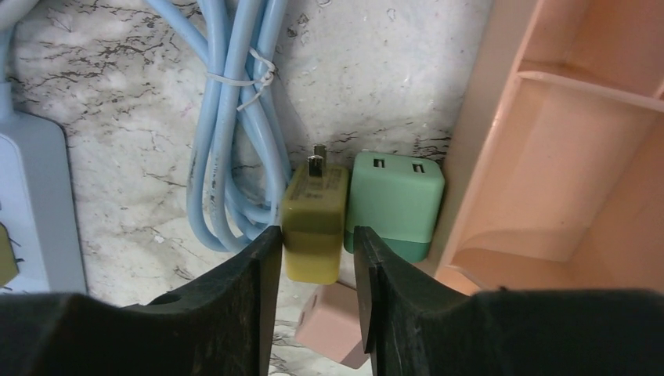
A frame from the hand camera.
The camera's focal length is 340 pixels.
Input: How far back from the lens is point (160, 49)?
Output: ~15.5 centimetres
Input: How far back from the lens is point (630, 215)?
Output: ~12.5 centimetres
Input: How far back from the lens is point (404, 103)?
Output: ~15.5 centimetres
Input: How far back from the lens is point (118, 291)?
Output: ~23.9 centimetres
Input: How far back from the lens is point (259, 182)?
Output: ~18.2 centimetres
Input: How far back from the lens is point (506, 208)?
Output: ~14.5 centimetres
